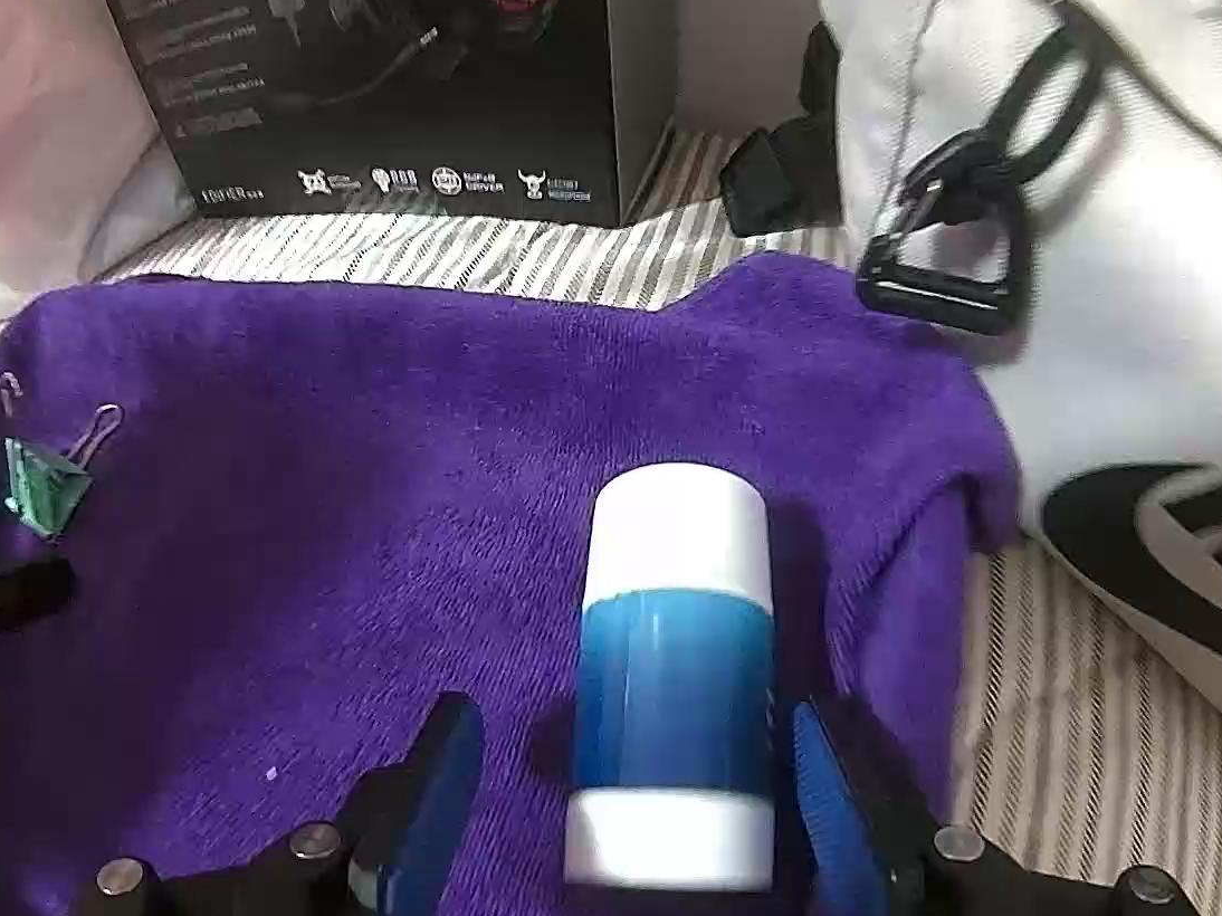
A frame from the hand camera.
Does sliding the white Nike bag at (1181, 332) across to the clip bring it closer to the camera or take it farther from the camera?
Farther.

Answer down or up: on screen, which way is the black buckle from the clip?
Up.

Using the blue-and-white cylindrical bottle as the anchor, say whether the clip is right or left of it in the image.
Left.

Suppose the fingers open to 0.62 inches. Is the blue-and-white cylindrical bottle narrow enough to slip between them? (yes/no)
No.

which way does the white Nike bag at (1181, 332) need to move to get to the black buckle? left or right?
Left.

